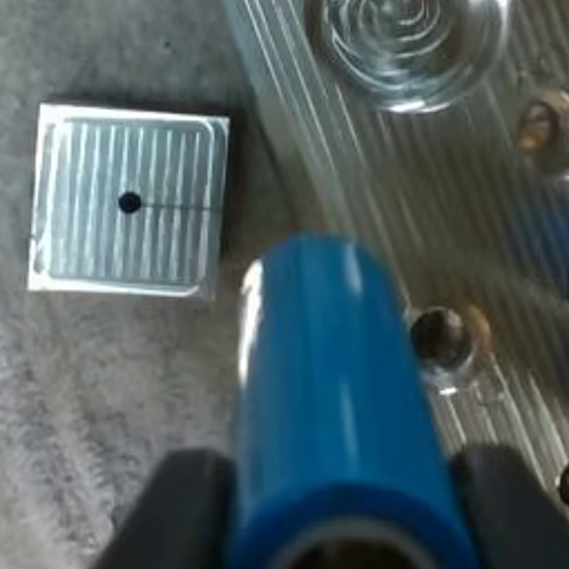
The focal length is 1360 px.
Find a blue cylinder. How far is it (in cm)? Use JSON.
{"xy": [353, 567], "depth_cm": 8.7}
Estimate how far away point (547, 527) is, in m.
0.090
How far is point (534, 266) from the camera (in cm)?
26.6
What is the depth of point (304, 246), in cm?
14.1
